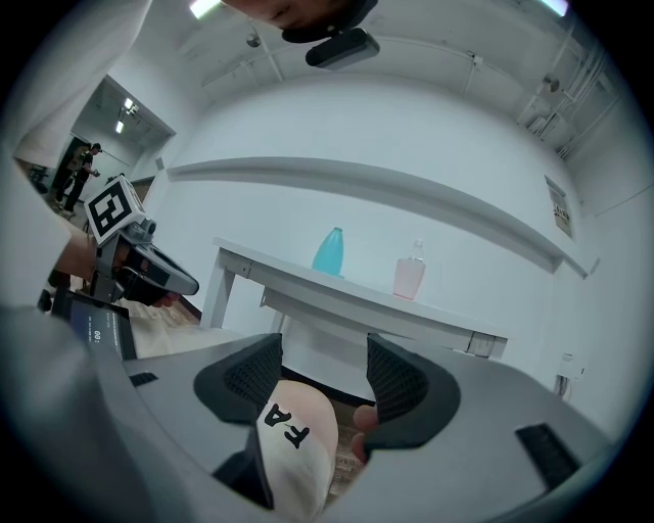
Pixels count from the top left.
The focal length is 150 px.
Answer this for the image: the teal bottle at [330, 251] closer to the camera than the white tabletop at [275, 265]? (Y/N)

N

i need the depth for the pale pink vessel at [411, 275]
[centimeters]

About 36.3 cm

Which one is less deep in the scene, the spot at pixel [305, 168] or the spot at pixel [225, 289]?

The spot at pixel [225, 289]

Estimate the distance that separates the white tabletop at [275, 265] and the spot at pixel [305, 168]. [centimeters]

About 104.0 cm

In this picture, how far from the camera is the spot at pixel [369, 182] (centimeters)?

About 100.0 cm

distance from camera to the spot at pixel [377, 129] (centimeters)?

About 89.2 cm

